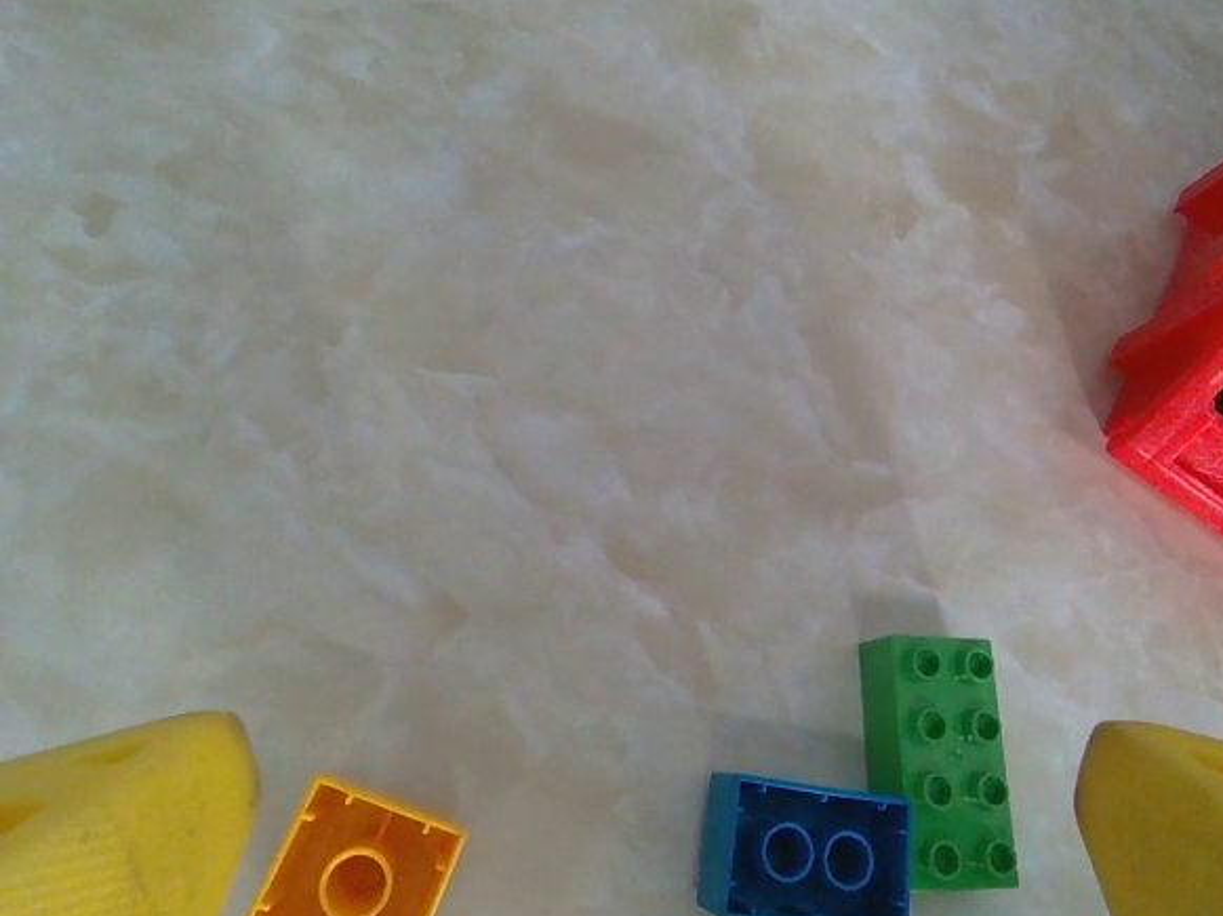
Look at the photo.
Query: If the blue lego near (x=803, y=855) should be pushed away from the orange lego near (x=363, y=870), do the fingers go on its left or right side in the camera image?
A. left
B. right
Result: A
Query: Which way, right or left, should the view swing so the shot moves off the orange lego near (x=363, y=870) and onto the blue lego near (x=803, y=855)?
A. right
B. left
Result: A
